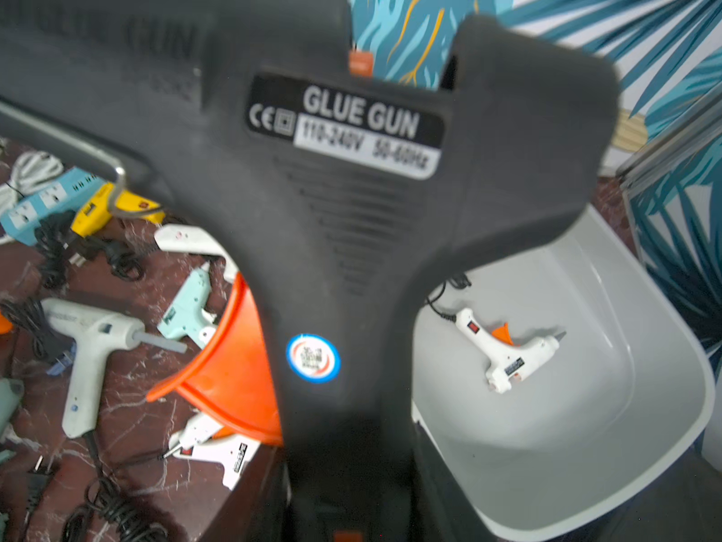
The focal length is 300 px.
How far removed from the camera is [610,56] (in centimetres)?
41.1

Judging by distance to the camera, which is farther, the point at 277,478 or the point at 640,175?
the point at 640,175

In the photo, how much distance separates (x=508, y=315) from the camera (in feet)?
1.490

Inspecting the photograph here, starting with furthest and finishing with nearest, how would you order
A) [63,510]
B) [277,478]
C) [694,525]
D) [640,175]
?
[640,175], [63,510], [694,525], [277,478]

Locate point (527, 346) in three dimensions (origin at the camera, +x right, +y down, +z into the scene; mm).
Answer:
(219, 93, 420)

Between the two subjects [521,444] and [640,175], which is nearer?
[521,444]

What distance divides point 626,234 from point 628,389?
23.5 cm

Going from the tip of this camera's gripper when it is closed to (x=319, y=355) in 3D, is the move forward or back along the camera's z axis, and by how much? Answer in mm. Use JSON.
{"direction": "back", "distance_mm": 33}

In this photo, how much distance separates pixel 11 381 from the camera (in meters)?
0.377

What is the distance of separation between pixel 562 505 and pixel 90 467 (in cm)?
54.6

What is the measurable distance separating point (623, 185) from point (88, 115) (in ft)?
2.464

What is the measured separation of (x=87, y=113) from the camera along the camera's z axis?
51mm

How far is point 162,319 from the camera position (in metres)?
0.417

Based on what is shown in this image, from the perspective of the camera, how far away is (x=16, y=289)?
435 millimetres

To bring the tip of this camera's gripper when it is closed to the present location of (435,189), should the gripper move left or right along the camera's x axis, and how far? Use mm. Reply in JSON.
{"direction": "right", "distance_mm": 18}

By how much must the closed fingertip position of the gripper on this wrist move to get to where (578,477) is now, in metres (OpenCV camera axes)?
(0.241, 0.161, 0.255)

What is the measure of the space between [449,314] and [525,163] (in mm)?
413

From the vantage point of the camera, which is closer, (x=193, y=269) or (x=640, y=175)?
(x=193, y=269)

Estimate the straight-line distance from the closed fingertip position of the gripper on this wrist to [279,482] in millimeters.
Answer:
25

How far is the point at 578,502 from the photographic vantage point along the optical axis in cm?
31.8

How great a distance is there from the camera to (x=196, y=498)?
0.365 m

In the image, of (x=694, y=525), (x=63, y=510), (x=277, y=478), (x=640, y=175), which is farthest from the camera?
(x=640, y=175)

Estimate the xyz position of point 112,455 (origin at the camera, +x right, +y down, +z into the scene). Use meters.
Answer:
(-0.319, 0.220, 0.373)

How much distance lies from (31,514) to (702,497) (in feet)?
2.461

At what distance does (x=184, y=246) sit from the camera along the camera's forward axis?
1.390 feet

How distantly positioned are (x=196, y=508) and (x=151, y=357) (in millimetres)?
191

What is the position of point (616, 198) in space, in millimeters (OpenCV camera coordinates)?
(426, -113, 537)
